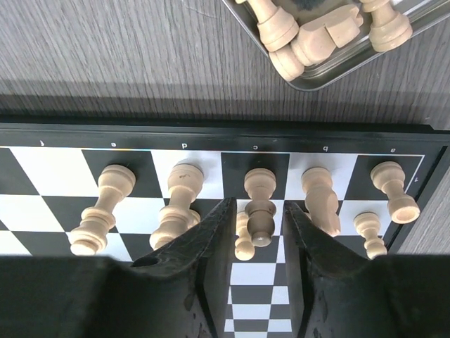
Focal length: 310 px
In a coordinate system for this image where y increases upward, would the pale pawn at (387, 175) get a lower y value than the dozen pale beige wooden chessmen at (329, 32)? Answer in JSON.
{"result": "yes"}

Would someone who claims the pale pawn lies right of the image centre be mistaken? Answer in JSON.
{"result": "no"}

